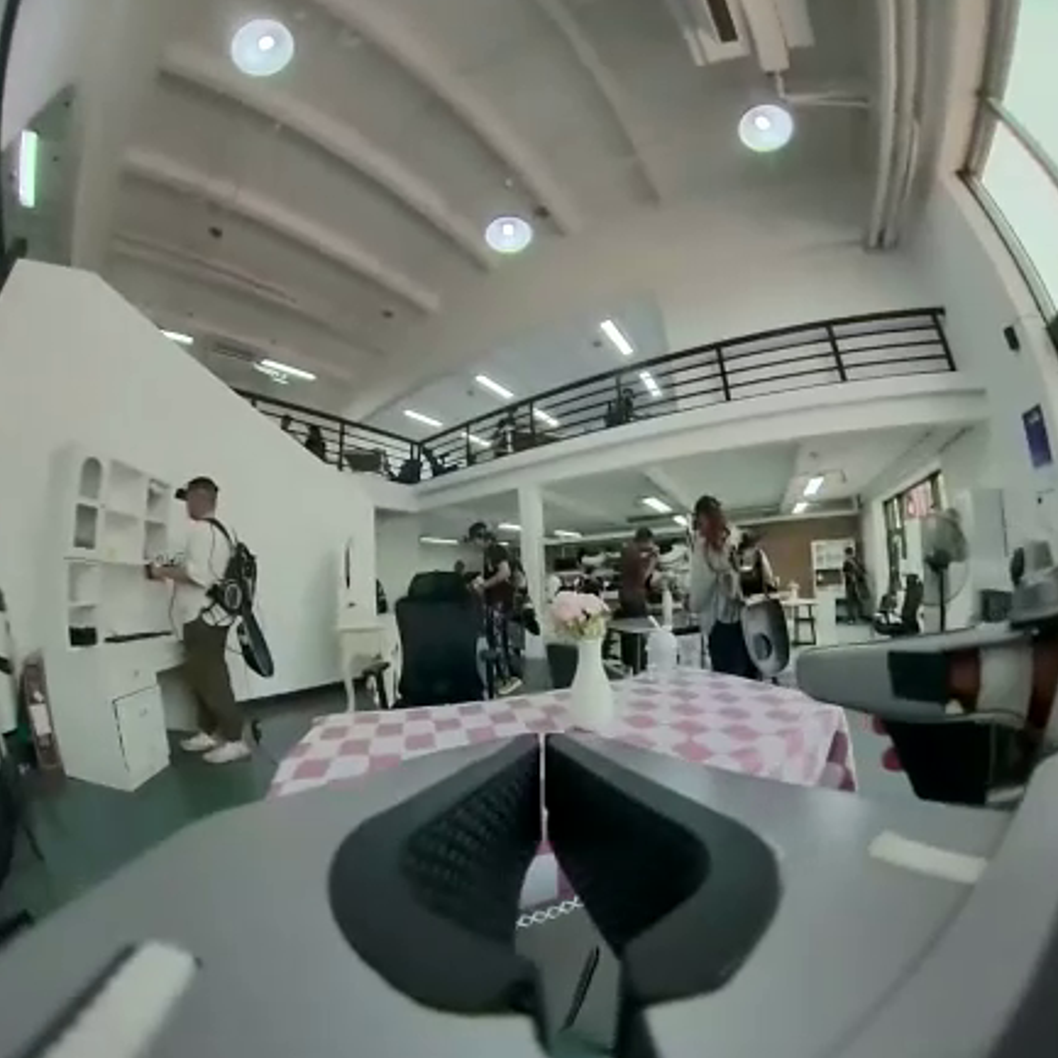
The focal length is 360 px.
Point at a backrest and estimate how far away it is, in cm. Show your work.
Location: (438, 634)
Opposite edges: (402, 651), (476, 649)
Size in pixels = sqrt((476 - 402)^2 + (651 - 649)^2) = 74 px
Actual size: about 40.7 cm
Distance from the camera = focal length * actual size / size in pixels = 360 * 40.7 / 74 = 198.0 cm
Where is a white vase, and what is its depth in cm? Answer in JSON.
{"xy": [590, 704], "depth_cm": 75.2}
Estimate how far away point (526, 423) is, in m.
4.83
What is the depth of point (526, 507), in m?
4.62
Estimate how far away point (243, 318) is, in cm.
372.9
